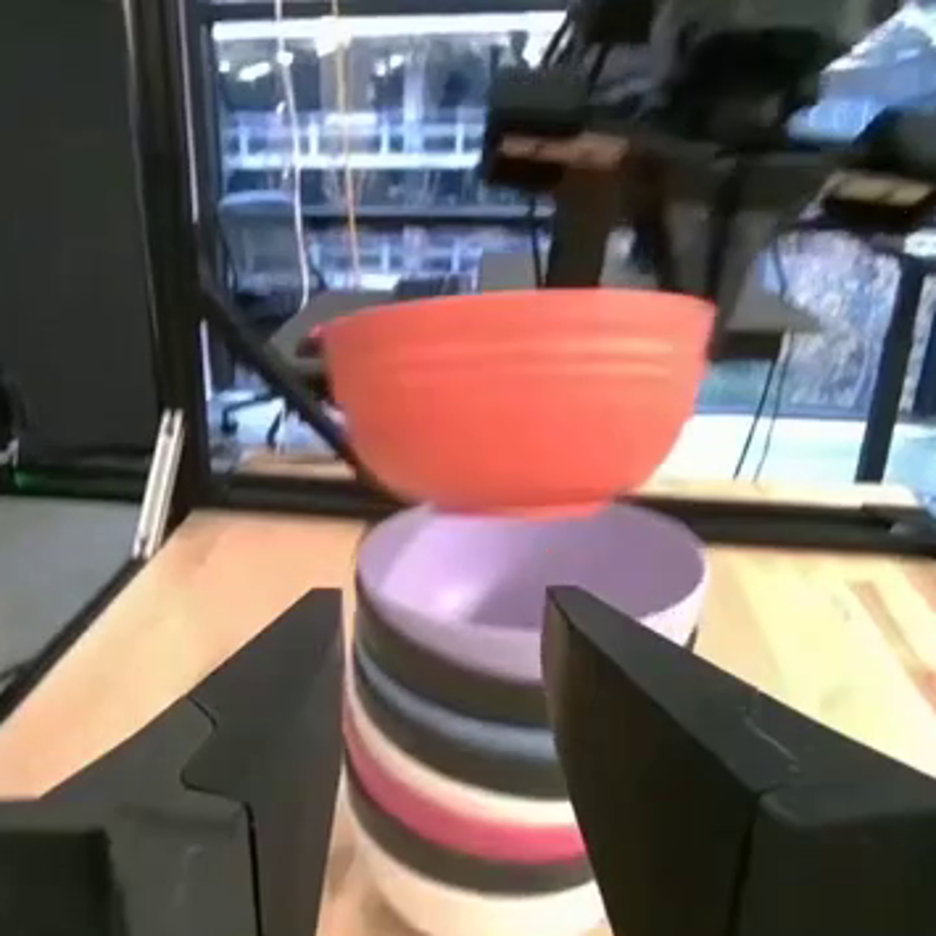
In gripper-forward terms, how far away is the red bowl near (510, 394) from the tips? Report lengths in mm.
150 millimeters
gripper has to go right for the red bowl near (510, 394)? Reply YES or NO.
YES
